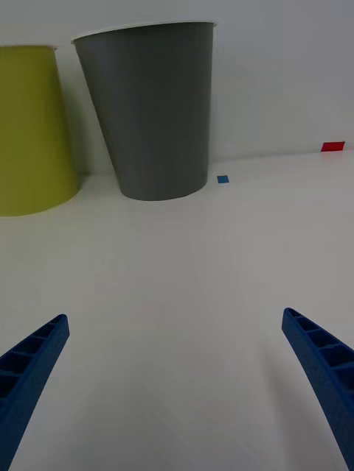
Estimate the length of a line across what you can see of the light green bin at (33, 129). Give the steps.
Real size: about 23.6 cm
Edges: (41, 45), (41, 211)
Size in the image = 211 - 45 = 166 px
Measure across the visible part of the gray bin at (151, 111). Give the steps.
Real size: about 22.7 cm
Edges: (143, 24), (152, 200)
Size in the image = sqrt((152 - 143)^2 + (200 - 24)^2) = 176 px
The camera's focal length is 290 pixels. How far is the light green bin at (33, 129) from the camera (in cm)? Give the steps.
Depth = focal length * real size / size in the image = 290 * 23.6 / 166 = 41.2 cm
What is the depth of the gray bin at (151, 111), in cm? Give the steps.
Depth = focal length * real size / size in the image = 290 * 22.7 / 176 = 37.4 cm
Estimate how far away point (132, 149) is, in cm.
42.0
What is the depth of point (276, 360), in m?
0.202
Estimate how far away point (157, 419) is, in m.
0.177
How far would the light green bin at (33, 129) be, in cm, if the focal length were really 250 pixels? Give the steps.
Depth = focal length * real size / size in the image = 250 * 23.6 / 166 = 35.5 cm
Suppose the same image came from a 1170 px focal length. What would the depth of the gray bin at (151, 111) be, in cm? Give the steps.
Depth = focal length * real size / size in the image = 1170 * 22.7 / 176 = 150.9 cm
